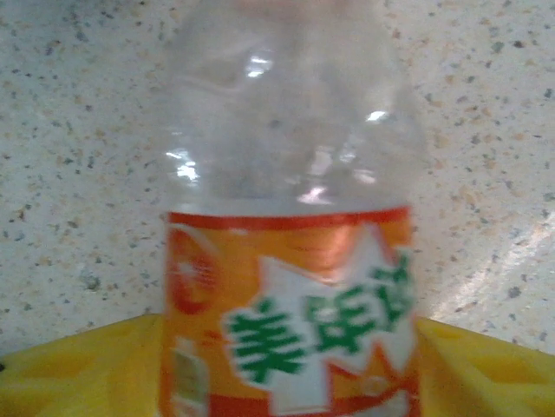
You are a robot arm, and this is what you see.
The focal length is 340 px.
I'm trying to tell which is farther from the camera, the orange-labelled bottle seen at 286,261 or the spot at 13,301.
The spot at 13,301.
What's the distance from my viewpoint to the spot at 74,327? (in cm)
Approx. 11.7 cm.
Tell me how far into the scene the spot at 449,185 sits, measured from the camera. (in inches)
Approx. 4.0 in.
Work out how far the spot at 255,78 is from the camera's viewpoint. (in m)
Approx. 0.103 m.
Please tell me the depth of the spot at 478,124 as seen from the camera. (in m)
Approx. 0.099 m.
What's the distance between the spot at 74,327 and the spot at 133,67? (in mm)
Approx. 91 mm.
